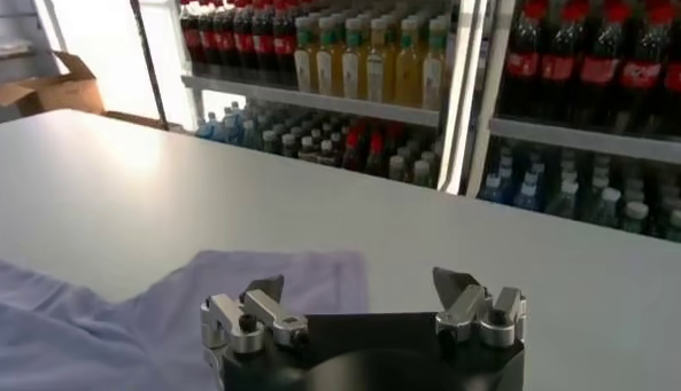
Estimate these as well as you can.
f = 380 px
Is the spot at <159, 22> or the sleeve at <307, 283> the nearer one? Answer in a sentence. -> That's the sleeve at <307, 283>.
Estimate the distance from the camera to the spot at <378, 204>. Tell me briefly. -> Looks like 41.9 cm.
What's the as-the-crow-flies distance from the sleeve at <307, 283> to the spot at <260, 10>? Tell me briefly. -> Estimated: 96.1 cm.
